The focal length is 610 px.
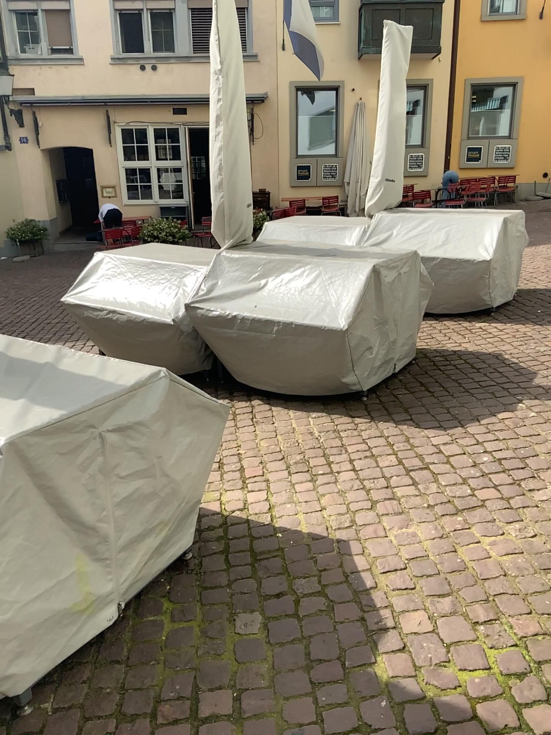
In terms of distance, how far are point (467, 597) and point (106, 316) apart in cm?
354

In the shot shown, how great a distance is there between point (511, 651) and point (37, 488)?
58.1 inches

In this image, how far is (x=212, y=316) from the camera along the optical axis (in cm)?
401

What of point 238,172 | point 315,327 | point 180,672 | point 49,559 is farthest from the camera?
point 238,172

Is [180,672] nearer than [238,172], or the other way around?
[180,672]

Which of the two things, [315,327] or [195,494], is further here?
[315,327]

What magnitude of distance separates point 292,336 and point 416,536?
1.58 meters

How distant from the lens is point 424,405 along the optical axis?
3.73 meters

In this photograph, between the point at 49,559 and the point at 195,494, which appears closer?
the point at 49,559

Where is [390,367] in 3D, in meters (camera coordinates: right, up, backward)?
(0.78, -0.05, -4.12)

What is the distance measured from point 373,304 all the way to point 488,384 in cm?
90

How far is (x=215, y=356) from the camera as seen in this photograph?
4238 mm

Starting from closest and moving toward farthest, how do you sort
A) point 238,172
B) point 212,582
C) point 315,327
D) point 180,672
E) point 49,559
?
point 49,559 → point 180,672 → point 212,582 → point 315,327 → point 238,172

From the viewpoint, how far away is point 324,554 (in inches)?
94.6

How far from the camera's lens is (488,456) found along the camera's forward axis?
3.00 meters

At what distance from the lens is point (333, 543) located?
2471 mm

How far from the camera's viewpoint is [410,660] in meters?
1.85

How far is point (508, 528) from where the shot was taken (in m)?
2.42

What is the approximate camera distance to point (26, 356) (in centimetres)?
236

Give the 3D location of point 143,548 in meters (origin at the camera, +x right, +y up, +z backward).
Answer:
(-0.47, -0.67, -2.18)

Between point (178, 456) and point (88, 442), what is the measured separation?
444 mm

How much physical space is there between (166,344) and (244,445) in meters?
1.19

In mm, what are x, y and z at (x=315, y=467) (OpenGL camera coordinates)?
(211, -553, -3115)
